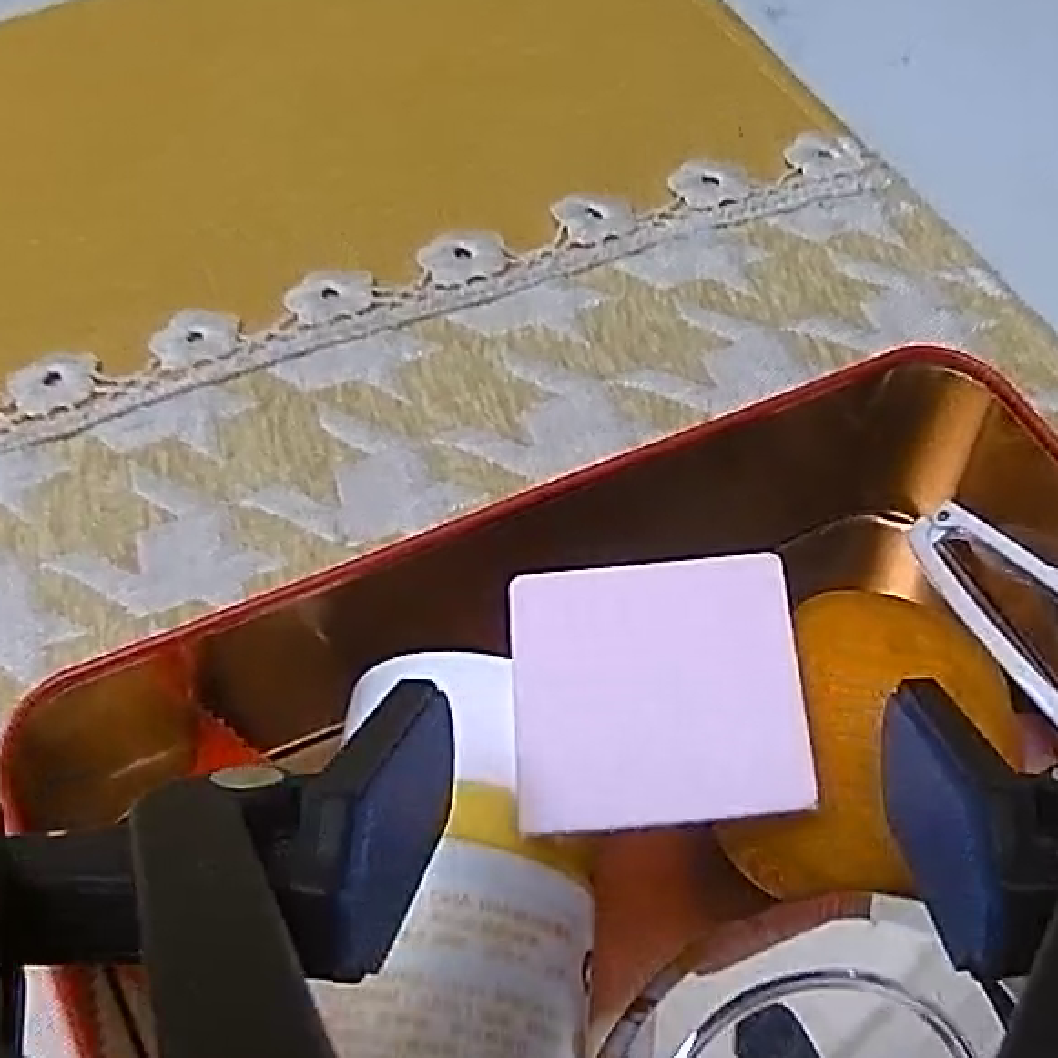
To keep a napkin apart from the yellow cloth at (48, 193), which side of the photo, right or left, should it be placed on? Right
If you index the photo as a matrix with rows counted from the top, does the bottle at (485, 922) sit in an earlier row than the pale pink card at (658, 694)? No
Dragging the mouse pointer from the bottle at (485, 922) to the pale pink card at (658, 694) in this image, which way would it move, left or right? Right
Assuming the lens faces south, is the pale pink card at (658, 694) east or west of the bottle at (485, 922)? West
